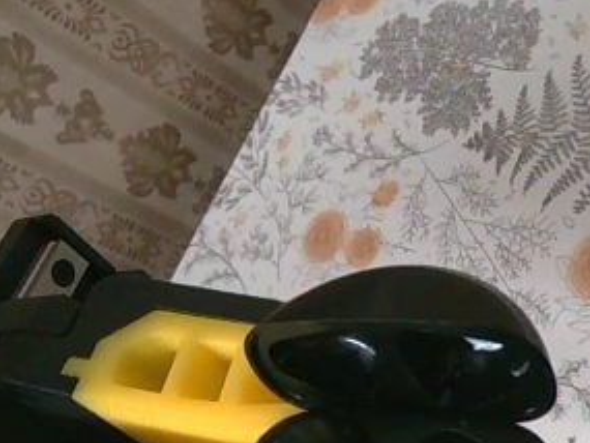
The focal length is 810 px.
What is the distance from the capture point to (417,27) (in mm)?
593

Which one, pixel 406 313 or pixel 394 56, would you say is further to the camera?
pixel 394 56

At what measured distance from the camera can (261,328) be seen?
0.121 metres

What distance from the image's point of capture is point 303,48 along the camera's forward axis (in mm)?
683

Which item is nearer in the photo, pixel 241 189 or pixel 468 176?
pixel 468 176

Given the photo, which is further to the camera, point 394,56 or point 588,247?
point 394,56

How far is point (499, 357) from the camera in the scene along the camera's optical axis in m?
0.105

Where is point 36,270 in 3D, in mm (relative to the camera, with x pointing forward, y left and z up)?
(178, 53, -11)

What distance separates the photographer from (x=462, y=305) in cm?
10.6

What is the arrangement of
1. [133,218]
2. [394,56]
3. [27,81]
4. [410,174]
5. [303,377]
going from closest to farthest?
[303,377], [410,174], [394,56], [27,81], [133,218]

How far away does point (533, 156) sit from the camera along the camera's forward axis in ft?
1.546

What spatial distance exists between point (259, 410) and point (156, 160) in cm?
62.0

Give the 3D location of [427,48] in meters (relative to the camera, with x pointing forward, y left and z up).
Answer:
(0.577, -0.095, 0.122)

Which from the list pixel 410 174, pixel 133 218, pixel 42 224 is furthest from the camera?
pixel 133 218

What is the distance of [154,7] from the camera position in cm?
69.9

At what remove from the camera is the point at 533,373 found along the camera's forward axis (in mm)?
103

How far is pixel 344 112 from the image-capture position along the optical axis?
61.2 centimetres

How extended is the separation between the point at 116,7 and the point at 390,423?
0.620 m

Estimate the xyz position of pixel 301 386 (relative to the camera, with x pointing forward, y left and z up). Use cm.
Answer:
(12.5, -0.1, -2.6)

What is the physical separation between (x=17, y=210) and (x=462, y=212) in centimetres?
37.1

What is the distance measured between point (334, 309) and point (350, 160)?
1.560 ft
